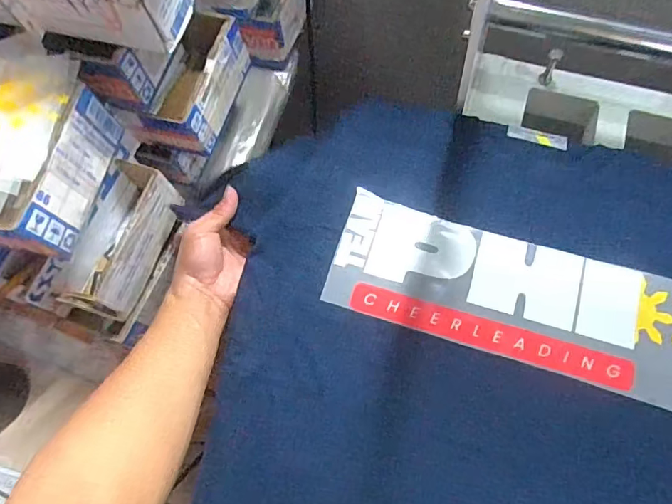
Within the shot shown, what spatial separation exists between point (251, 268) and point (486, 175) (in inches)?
10.83

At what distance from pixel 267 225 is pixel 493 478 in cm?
32.7

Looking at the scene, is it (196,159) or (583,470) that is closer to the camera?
(583,470)

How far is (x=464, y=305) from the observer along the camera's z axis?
0.48 m

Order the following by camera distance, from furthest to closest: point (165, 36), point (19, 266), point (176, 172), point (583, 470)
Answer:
point (176, 172), point (19, 266), point (165, 36), point (583, 470)

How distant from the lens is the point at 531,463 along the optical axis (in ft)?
1.44

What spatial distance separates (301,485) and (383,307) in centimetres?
17.8

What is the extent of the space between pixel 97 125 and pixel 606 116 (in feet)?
2.14

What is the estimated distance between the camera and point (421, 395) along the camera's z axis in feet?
1.52

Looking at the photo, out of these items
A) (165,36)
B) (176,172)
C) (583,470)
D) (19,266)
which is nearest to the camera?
(583,470)

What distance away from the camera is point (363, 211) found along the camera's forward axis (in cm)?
52.2

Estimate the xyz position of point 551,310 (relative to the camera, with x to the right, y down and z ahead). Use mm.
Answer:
(209, 57, 466)

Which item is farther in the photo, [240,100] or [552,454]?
[240,100]

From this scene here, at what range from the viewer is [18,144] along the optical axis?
0.47 meters

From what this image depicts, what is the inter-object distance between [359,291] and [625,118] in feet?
1.60

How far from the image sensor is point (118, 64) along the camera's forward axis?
501 mm

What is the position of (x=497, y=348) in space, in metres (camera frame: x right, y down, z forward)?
(0.154, 0.092, 0.460)

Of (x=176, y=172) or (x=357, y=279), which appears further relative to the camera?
(x=176, y=172)

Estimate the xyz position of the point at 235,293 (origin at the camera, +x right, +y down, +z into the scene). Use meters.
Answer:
(-0.102, 0.043, 0.509)

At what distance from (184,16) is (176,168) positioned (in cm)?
20.9

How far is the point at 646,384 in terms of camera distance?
432 millimetres

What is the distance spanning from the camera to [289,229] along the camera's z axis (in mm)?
517

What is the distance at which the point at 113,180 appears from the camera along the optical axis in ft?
1.85
